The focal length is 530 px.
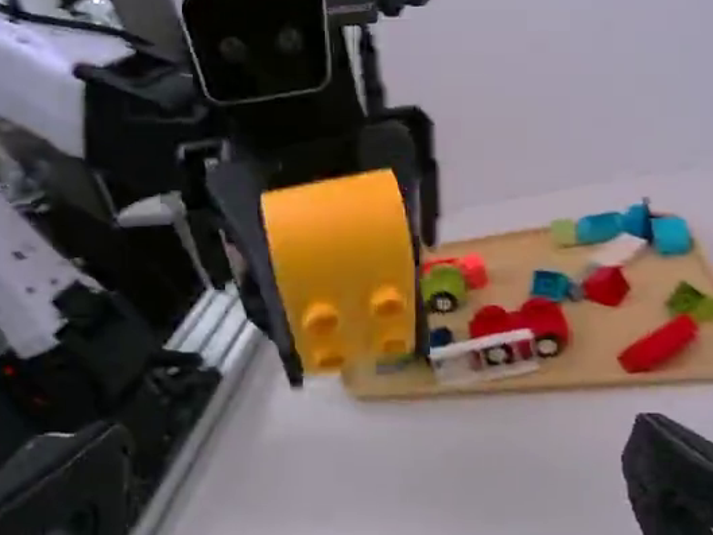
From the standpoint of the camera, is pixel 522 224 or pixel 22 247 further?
pixel 522 224

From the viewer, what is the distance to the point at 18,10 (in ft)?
1.073

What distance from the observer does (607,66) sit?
0.674 meters

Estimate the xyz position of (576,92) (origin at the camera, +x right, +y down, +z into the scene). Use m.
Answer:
(0.301, -0.240, 0.702)

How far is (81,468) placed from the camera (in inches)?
3.24

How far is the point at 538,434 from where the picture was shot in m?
0.441

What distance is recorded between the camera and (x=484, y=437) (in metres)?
0.456

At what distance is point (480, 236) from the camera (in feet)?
2.418

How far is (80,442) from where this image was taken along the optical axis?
0.084m

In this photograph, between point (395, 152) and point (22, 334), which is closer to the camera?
point (395, 152)

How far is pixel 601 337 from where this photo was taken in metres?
0.502

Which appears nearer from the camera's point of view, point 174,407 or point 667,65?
point 174,407

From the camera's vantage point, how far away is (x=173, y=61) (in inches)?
12.40

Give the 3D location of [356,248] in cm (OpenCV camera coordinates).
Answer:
(0.0, -0.4, 11.9)

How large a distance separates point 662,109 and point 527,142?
0.180m

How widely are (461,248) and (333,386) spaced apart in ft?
0.872

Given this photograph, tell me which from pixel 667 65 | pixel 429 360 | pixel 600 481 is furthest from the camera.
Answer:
pixel 667 65

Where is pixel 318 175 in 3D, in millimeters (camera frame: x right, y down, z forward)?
(-14, -34, 195)

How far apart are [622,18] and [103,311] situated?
67.6 cm

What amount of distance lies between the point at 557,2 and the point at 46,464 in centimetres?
73.9

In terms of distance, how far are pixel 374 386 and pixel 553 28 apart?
507mm

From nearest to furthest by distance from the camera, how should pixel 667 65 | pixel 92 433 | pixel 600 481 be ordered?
1. pixel 92 433
2. pixel 600 481
3. pixel 667 65

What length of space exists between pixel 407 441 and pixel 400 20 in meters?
0.540
